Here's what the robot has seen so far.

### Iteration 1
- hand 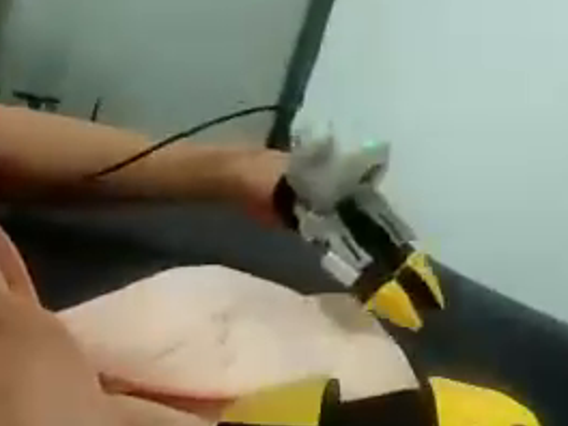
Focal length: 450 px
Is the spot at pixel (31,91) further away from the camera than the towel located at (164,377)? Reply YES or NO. YES
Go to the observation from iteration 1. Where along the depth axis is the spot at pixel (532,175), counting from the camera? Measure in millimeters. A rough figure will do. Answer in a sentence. Along the camera's viewing axis, the spot at pixel (532,175) is 634mm out.
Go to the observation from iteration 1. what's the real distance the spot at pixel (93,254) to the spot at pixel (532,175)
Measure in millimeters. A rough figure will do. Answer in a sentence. The spot at pixel (532,175) lies at a distance from the spot at pixel (93,254) of about 623mm.

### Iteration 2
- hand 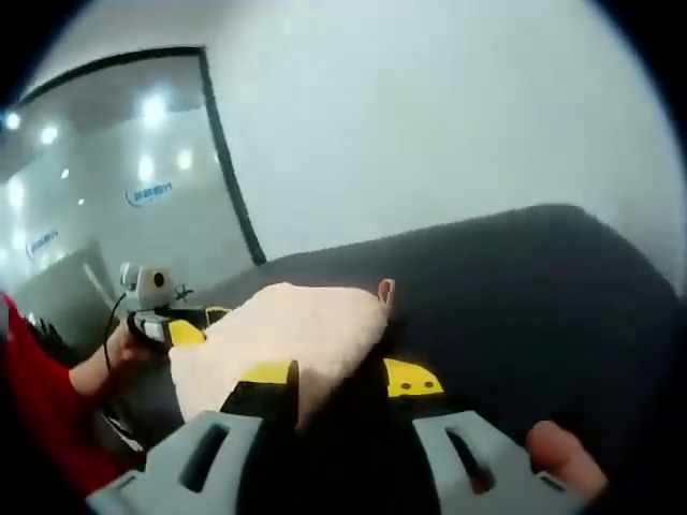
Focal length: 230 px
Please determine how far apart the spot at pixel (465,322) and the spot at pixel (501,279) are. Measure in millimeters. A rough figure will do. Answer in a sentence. Taking depth into account, the spot at pixel (465,322) and the spot at pixel (501,279) are 81mm apart.
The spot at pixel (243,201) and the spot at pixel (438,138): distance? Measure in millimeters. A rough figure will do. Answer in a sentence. distance from the spot at pixel (243,201) to the spot at pixel (438,138) is roughly 960mm
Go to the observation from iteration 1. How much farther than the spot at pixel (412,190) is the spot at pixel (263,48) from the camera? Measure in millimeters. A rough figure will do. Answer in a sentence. Along the viewing axis, the spot at pixel (263,48) lies beyond the spot at pixel (412,190) by 265mm.
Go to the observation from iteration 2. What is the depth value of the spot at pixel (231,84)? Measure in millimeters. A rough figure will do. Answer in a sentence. The depth of the spot at pixel (231,84) is 813mm.
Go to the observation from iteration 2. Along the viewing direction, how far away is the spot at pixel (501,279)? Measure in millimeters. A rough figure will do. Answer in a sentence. The camera depth at the spot at pixel (501,279) is 196mm.
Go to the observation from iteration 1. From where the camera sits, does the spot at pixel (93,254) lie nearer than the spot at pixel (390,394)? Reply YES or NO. NO
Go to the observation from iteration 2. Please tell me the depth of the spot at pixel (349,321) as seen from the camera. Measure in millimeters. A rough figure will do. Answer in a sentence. Measured from the camera, the spot at pixel (349,321) is 156mm away.
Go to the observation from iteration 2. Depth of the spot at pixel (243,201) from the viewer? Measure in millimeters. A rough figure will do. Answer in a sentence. Judging by eye, the spot at pixel (243,201) is 1070mm from the camera.
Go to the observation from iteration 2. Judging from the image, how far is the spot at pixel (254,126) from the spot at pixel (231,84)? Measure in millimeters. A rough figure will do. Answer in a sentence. The vector from the spot at pixel (254,126) to the spot at pixel (231,84) has a length of 370mm.
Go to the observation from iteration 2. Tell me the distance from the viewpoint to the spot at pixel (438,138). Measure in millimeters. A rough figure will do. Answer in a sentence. The photo places the spot at pixel (438,138) at a depth of 475mm.
